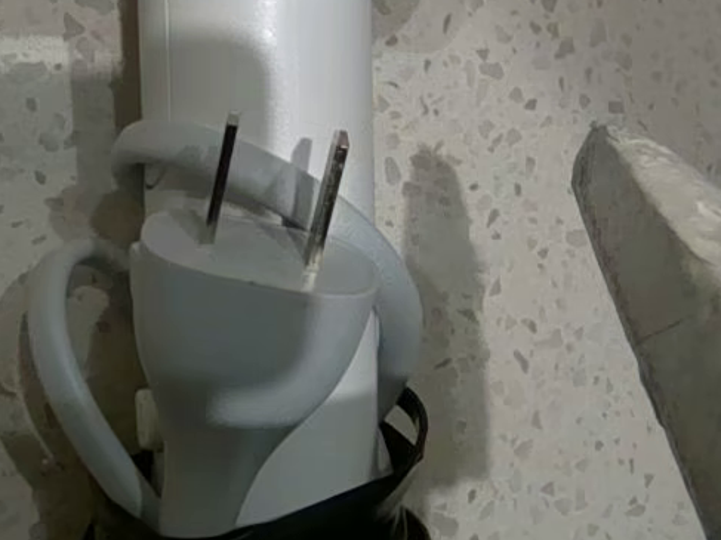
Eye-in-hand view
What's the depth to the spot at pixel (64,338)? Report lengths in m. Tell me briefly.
The depth is 0.131 metres.

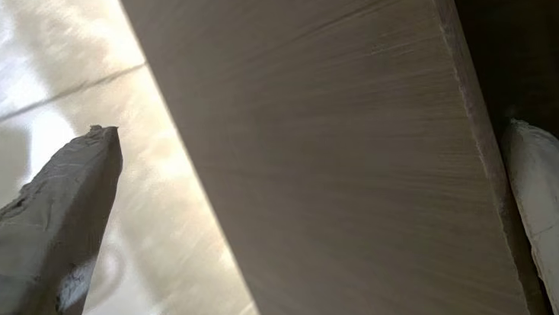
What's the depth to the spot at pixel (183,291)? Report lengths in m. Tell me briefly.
The depth is 0.504 metres.

